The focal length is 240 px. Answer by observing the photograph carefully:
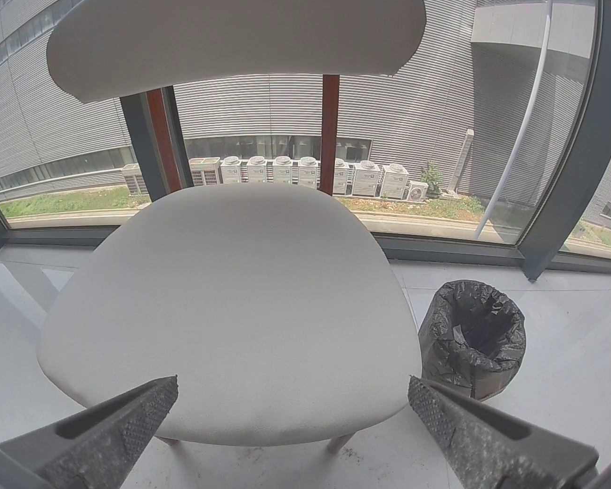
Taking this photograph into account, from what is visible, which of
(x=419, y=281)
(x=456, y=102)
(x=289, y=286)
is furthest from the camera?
(x=419, y=281)

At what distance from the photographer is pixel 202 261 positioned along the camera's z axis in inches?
10.15

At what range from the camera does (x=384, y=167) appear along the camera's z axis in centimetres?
77.9

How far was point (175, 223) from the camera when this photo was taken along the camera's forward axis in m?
0.30

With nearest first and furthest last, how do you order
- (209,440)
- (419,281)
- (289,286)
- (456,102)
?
(209,440)
(289,286)
(456,102)
(419,281)

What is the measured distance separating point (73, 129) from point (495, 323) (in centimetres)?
146.1

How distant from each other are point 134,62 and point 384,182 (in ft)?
2.50

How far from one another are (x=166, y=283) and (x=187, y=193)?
0.19m

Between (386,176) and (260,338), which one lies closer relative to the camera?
(260,338)

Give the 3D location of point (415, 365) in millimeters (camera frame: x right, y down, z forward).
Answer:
(101, 107, 197)

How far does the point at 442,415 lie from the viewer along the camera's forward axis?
0.07 metres

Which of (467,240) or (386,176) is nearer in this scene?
(386,176)

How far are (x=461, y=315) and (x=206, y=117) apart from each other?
34.51 inches

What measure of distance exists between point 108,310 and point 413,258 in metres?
0.95

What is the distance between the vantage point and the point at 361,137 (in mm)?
718

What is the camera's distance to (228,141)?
0.73 m

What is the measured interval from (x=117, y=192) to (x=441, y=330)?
1.17 meters

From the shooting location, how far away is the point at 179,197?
1.170 ft

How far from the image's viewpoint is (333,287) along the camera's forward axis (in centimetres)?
24.1

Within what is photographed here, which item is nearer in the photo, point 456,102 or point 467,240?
point 456,102

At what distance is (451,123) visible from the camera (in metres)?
0.67

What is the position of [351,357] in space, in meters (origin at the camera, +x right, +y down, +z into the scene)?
(0.040, 0.093, 0.190)

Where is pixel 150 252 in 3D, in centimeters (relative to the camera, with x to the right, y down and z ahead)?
(-18.7, 0.8, 26.1)
